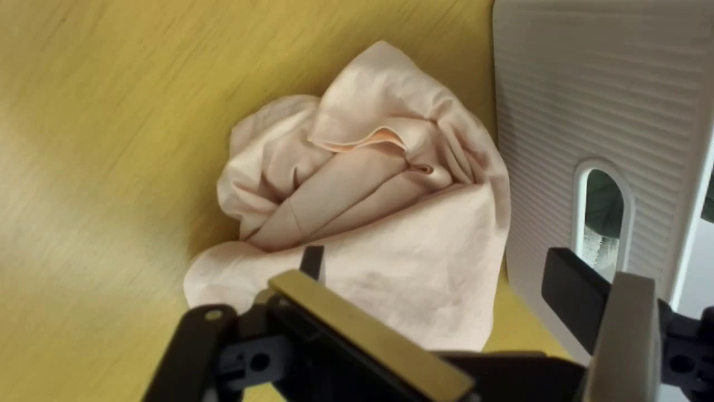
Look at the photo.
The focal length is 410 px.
**Question:** Could you figure out which of the surface at (x=321, y=61) and the surface at (x=351, y=328) is farther away?
**Answer:** The surface at (x=321, y=61)

**Question:** How far does the surface at (x=199, y=111) lie from the point of view of this shot? No need to be exact.
**Answer:** Approx. 244mm

**Question:** i need the depth for the salmon-pink shirt near (x=401, y=285)
No need to be exact.
**Answer:** Approx. 242mm

**Question:** Which one is closer up, the surface at (x=543, y=249) or the surface at (x=653, y=149)?
**Answer:** The surface at (x=653, y=149)

